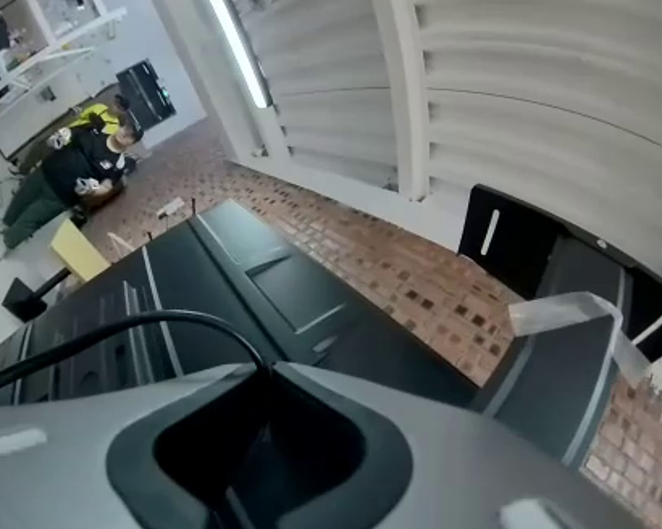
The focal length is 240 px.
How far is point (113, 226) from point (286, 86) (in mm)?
2546

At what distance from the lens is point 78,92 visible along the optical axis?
1.45m

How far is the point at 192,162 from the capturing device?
2863 millimetres

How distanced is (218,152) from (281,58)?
176.0cm

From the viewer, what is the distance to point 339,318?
0.964 ft

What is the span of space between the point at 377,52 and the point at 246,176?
156.2 centimetres

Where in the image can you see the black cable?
(99, 333)

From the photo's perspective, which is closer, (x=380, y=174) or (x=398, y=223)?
(x=398, y=223)

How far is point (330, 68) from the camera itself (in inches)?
52.77

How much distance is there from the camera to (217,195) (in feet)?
6.63

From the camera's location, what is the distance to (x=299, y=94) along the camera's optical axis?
5.551 feet

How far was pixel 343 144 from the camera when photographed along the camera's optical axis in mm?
1793

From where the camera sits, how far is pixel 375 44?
104.8cm

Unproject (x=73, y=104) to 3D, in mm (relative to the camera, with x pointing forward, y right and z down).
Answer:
(1467, -2873, -1883)

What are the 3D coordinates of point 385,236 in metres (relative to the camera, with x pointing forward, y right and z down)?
(1.292, 0.284, -0.145)

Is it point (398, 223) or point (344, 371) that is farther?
point (398, 223)

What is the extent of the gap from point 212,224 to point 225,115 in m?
2.34

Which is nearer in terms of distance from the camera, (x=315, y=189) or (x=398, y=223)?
(x=398, y=223)
